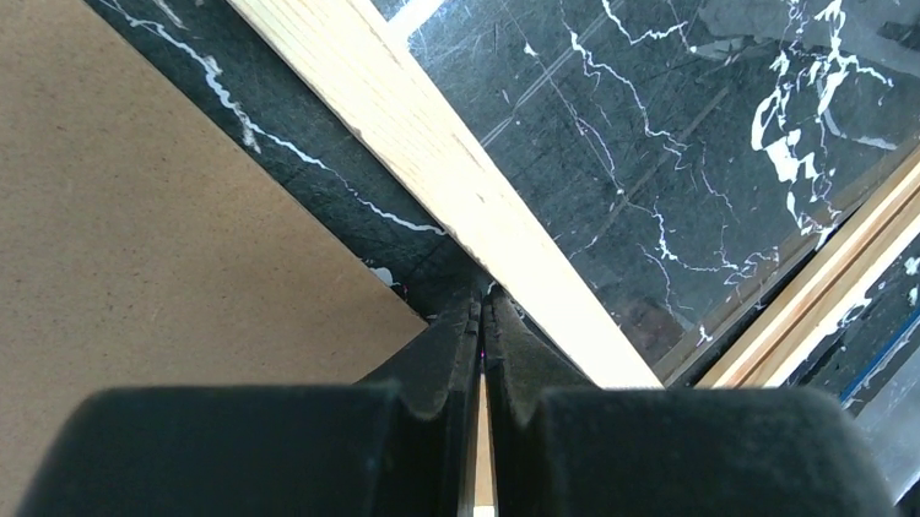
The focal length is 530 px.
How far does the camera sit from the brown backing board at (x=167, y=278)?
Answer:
10.9 cm.
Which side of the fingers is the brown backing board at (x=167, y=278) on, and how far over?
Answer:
6.4 cm to the left.
